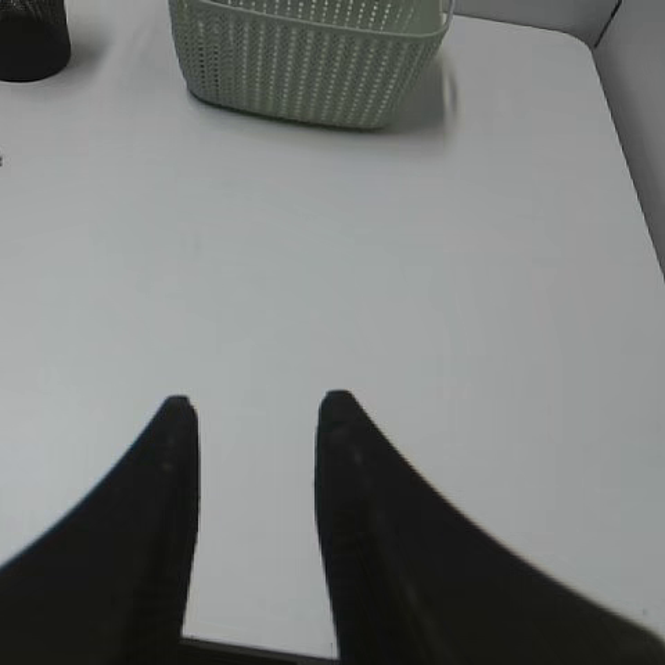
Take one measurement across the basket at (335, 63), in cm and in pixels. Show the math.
Actual size ≈ 17.1 cm
Edge pixels: (180, 64), (427, 64)
Size in the image = 427 − 180 = 247 px
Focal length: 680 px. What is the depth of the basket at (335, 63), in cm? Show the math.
Distance = focal length × actual size / size in the image = 680 × 17.1 / 247 = 47.1 cm
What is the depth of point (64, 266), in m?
0.402
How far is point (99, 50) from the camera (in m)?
0.533
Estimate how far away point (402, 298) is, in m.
0.413
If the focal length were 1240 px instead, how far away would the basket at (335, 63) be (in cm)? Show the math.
Distance = focal length × actual size / size in the image = 1240 × 17.1 / 247 = 85.8 cm
